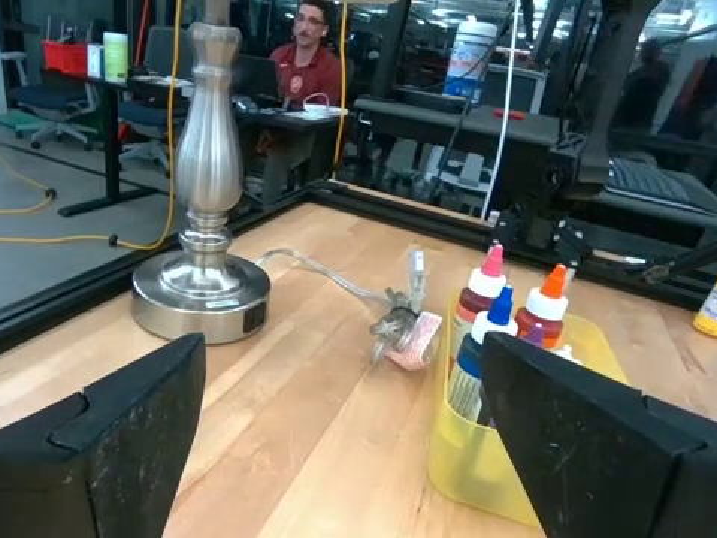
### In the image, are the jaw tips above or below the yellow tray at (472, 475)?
above

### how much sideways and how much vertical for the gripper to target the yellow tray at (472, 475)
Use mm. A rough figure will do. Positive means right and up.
(+86, -146)

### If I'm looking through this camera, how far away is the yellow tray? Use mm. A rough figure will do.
274

